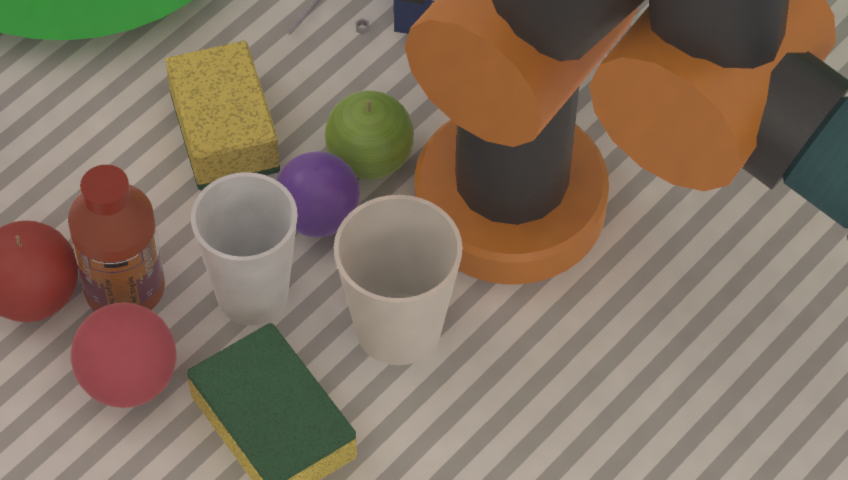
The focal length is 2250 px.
(1) How far does the sponge at (222,113) lie from the point of view of this shot (m)? No need to be exact. Number only.
Solution: 1.5
(2) From the viewpoint of this shot, is the surface at (692,387) under 3.2 m away?
Solution: yes
(3) So how far away from us is the surface at (522,174) in this picture (m)? No need to be exact. Number only.
Solution: 1.4
(4) distance the bottle at (115,241) and the cup at (398,266)
In m, please. No need to be exact. Number only.
Solution: 0.2
(5) What distance separates the ball at (320,191) from the camera (m)? No need to be exact. Number only.
Solution: 1.5
(6) I'm wondering how far the surface at (657,452) is from the ball at (320,191). In m, please. No need to be exact. Number only.
Solution: 0.3
(7) Would the cup at (398,266) be more than 0.6 m from the camera in this shot?
Solution: yes
(8) Checking: how far is the bottle at (115,241) from my camera right now (m)? No need to be exact. Number only.
Solution: 1.4
